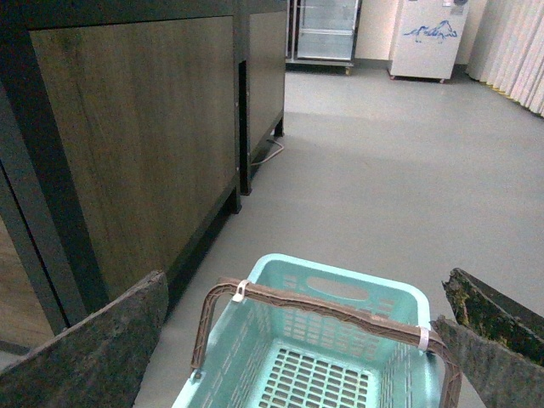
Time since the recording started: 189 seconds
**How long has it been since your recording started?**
It has been 189 seconds since the recording started.

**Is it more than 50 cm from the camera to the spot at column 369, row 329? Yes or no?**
No

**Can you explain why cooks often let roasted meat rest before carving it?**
Resting lets the juices settle back through the meat, so less runs out when it is cut.

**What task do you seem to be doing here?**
I seem to be picking up or moving a light green plastic basket by its handle, or setting it down on the floor.

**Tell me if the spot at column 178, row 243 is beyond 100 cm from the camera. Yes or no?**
No

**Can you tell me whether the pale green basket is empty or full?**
It looks empty

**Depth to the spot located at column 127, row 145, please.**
Approx. 47.3 cm

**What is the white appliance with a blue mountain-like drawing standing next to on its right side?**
A pale pleated curtain

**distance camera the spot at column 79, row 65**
Approx. 36.4 cm

